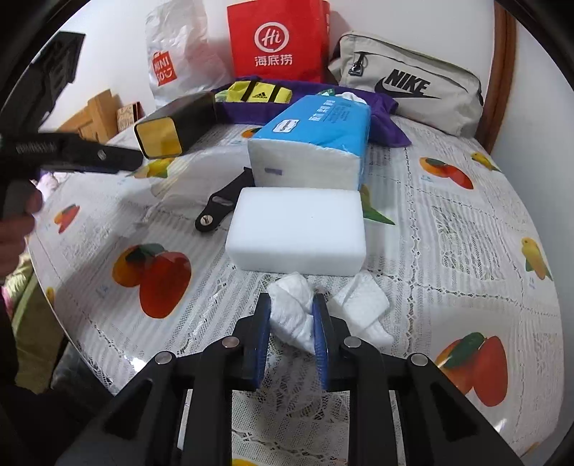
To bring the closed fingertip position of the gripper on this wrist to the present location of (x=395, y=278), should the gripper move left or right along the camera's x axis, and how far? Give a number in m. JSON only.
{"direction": "right", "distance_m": 0.068}

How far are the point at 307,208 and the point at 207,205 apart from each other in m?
0.09

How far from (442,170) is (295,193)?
8.78 inches

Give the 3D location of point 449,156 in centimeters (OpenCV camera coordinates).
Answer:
(24.6, -13.7, 26.1)

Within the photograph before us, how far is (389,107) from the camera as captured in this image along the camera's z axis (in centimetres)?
33.4

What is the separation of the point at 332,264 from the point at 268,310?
0.155 feet

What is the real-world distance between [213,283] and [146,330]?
0.06 m

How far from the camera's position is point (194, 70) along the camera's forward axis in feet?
1.24

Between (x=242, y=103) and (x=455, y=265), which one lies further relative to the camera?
(x=242, y=103)

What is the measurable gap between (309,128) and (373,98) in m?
0.32

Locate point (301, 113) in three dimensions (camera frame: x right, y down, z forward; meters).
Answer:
(0.009, -0.121, 0.179)

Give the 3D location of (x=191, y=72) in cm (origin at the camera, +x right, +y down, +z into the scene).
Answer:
(-24.6, -42.1, 37.9)

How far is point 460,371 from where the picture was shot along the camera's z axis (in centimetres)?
8.9

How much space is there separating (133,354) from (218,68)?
61.8 centimetres

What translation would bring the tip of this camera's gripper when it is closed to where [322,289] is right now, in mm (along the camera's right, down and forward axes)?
(18, -9, 1)

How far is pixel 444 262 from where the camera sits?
14.1 cm

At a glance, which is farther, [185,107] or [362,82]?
[362,82]

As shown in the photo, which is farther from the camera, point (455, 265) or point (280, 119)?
point (280, 119)

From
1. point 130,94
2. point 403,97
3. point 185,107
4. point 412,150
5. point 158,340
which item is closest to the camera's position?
point 158,340

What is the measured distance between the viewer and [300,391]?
94mm

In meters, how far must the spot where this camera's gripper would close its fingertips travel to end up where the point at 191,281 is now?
0.07

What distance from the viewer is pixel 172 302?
0.13m

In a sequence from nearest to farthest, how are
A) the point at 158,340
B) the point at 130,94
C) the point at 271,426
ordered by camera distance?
the point at 271,426 < the point at 158,340 < the point at 130,94

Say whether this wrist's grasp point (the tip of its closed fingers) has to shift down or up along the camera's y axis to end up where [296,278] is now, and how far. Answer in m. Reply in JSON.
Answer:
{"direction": "up", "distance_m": 0.018}

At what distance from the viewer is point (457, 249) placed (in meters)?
0.15

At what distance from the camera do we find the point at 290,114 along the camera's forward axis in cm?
17.7

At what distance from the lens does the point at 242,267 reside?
14.1 cm
